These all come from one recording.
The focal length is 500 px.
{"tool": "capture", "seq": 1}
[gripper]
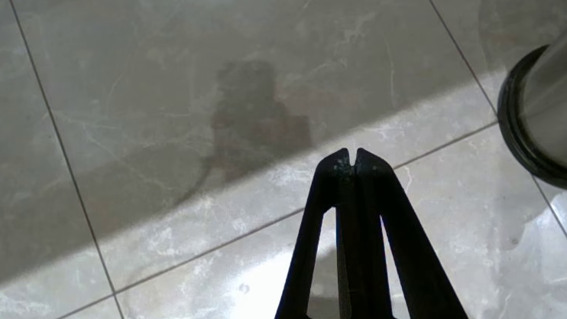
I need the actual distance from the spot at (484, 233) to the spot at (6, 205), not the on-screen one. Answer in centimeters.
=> 67.8
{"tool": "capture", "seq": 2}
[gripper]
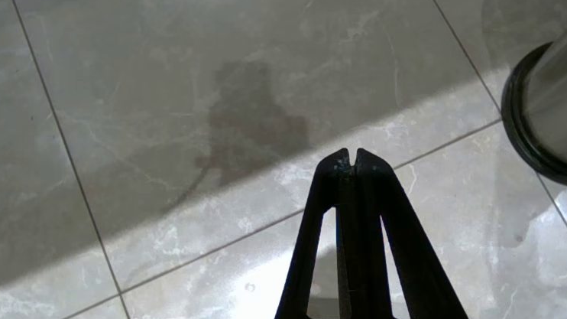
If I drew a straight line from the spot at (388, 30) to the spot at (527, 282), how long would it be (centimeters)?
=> 43.2
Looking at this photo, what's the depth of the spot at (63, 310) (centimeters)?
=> 66.9
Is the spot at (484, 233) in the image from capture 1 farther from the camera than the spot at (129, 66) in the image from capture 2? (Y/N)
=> N
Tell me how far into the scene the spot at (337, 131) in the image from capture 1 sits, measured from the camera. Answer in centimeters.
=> 74.2
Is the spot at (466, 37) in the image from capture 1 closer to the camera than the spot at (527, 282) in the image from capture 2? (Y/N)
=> N
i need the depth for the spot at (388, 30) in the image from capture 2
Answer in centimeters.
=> 79.2
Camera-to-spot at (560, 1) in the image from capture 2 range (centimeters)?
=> 79.0
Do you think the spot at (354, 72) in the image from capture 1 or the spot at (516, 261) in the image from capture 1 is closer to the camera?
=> spot at (516, 261) in the image from capture 1
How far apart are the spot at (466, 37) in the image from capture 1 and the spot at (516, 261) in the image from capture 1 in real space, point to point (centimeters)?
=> 35.4
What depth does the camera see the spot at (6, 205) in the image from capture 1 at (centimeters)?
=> 71.9
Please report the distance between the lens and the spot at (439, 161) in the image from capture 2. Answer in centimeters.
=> 71.8
